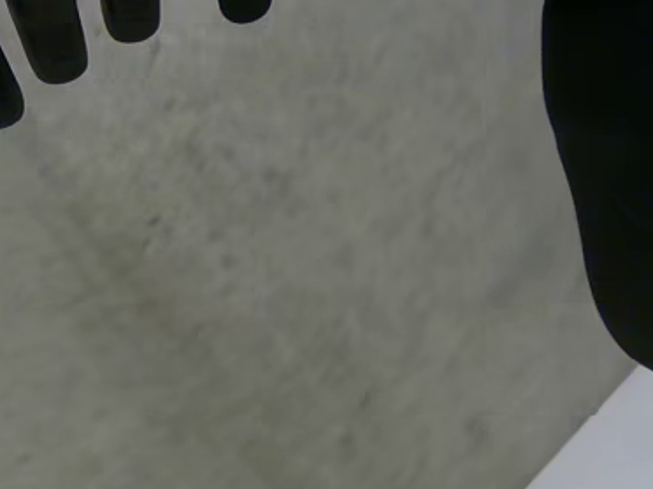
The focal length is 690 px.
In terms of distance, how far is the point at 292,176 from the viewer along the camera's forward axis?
0.703 metres

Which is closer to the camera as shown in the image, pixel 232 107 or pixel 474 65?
pixel 232 107

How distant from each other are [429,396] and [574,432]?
16.7cm

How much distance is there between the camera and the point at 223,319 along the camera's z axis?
634 mm

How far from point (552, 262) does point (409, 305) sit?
0.185 meters

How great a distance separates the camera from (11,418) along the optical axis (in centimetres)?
54.5

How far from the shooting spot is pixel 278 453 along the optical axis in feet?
2.016

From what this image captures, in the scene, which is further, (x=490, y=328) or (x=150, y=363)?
(x=490, y=328)

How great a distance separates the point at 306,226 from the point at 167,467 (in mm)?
266

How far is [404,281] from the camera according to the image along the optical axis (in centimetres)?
71.1

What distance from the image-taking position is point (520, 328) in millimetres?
742

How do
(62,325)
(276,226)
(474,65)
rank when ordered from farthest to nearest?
(474,65)
(276,226)
(62,325)

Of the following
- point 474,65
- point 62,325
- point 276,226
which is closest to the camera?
point 62,325

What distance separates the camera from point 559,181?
819 mm

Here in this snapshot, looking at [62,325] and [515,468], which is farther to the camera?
[515,468]

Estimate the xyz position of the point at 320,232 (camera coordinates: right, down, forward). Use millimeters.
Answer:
(-7, -12, 695)

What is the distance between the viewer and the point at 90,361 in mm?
581

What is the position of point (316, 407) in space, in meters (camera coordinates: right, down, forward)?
(-0.010, 0.153, 0.639)

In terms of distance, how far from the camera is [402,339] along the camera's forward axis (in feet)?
2.267

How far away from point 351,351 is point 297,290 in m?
0.079

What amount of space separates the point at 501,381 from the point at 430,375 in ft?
0.260

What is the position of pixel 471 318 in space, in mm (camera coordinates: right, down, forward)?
(148, 77, 725)

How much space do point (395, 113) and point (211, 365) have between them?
346 millimetres
